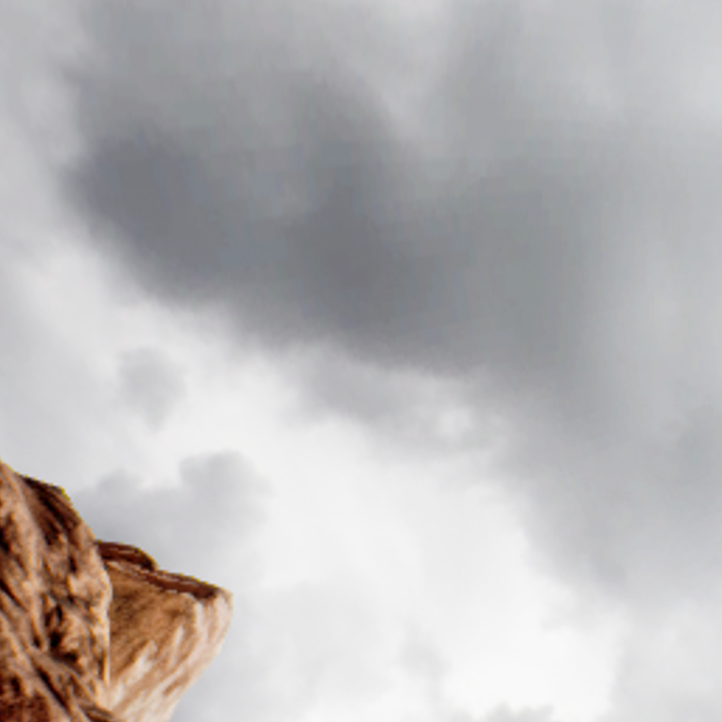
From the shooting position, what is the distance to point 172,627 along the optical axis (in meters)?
36.4

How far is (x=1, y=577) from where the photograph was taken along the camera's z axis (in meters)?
19.8

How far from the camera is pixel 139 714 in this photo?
125 feet

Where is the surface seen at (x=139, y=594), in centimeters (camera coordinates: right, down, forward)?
(-787, 916, 3629)

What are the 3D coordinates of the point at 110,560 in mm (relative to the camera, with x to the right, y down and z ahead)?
(-10111, 8997, 41745)

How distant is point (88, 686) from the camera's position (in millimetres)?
20679

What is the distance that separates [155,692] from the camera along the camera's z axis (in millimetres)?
37909

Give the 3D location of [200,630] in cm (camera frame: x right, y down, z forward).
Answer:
(-594, 1111, 3761)

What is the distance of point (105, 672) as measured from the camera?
21.8 meters

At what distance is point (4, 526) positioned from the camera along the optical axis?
68.3 feet

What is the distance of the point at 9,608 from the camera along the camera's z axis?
1938 cm

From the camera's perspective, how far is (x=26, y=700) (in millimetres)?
17576
